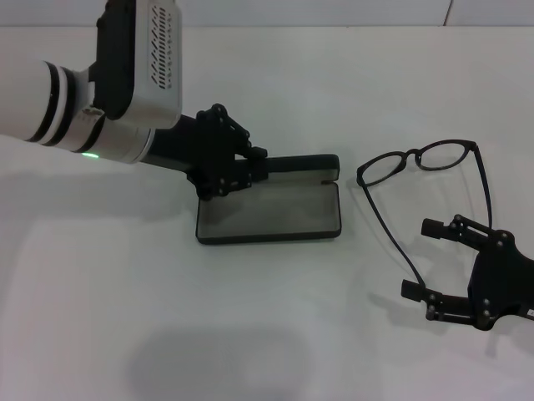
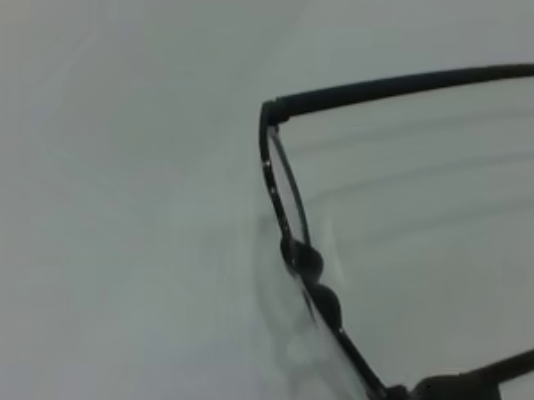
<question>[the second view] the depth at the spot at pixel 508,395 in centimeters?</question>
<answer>about 33.3 cm</answer>
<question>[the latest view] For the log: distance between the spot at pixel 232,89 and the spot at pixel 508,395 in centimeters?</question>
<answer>about 20.6 cm</answer>
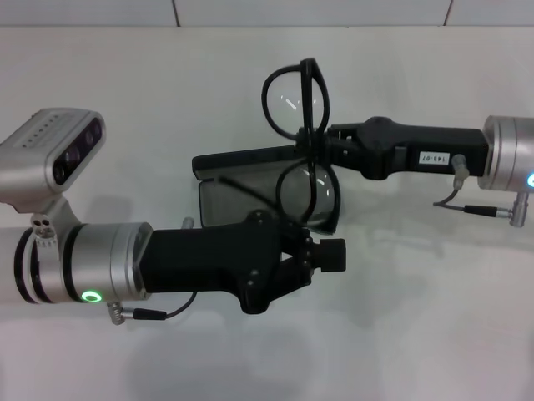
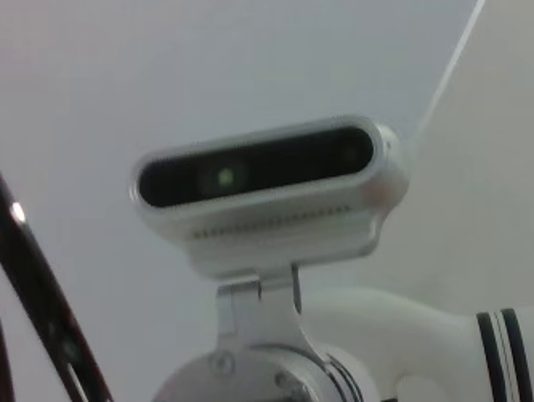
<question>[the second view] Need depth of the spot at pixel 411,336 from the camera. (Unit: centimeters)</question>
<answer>about 35.9 cm</answer>
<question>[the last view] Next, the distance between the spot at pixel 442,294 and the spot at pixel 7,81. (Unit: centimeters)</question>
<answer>about 124.1 cm</answer>
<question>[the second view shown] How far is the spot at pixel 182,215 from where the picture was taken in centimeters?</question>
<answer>about 43.4 cm</answer>
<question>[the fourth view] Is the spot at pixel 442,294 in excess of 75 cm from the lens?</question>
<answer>yes</answer>
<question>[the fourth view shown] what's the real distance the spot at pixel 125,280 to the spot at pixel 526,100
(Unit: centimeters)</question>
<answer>about 130.8 cm</answer>
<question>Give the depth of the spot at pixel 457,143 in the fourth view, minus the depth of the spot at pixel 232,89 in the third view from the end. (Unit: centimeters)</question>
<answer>140.9 cm</answer>
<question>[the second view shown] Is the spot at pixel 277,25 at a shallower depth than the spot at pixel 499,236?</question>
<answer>no</answer>
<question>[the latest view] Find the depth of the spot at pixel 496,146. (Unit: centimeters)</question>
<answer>about 188.8 cm</answer>
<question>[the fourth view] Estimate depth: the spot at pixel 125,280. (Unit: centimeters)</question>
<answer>about 76.2 cm</answer>
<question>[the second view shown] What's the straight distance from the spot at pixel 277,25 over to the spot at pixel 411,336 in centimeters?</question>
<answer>about 20.0 cm</answer>
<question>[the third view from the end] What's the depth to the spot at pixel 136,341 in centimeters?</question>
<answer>about 39.3 cm</answer>
